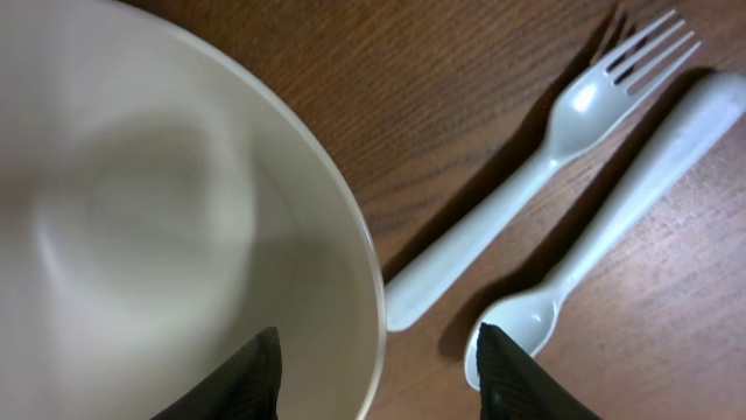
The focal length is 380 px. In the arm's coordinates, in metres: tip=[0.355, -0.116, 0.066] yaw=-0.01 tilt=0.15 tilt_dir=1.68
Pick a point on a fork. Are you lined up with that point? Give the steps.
Fork: at (597, 100)
Going straight down, the gripper lands at: (373, 240)
Offset right in the image: about 0.084 m
Offset up in the image: about 0.060 m
Image right, in the arm's axes = (cos(yaw), sin(yaw)) = (cos(-0.01), sin(-0.01)) = (1.000, -0.010)
Image up, in the arm's axes = (-sin(yaw), cos(yaw)) = (0.010, 1.000)
Move = offset right * image right + offset up * image up = 0.084 * (1.000, -0.010) + 0.060 * (0.010, 1.000) = (0.085, 0.059) m
Goal = tip + move = (0.355, -0.116) + (0.085, 0.059) = (0.440, -0.057) m
Distance to move = sqrt(0.085^2 + 0.059^2) = 0.103 m
Lined up (within 0.02 m)? 0.103 >= 0.02, so no
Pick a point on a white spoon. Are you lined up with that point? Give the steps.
White spoon: at (525, 314)
Going straight down, the gripper lands at: (373, 240)
Offset right in the image: about 0.067 m
Offset up in the image: about -0.030 m
Image right, in the arm's axes = (cos(yaw), sin(yaw)) = (cos(-0.01), sin(-0.01)) = (1.000, -0.010)
Image up, in the arm's axes = (-sin(yaw), cos(yaw)) = (0.010, 1.000)
Move = offset right * image right + offset up * image up = 0.067 * (1.000, -0.010) + (-0.030) * (0.010, 1.000) = (0.067, -0.031) m
Goal = tip + move = (0.355, -0.116) + (0.067, -0.031) = (0.422, -0.147) m
Distance to move = sqrt(0.067^2 + (-0.031)^2) = 0.074 m
Lined up (within 0.02 m)? 0.074 >= 0.02, so no
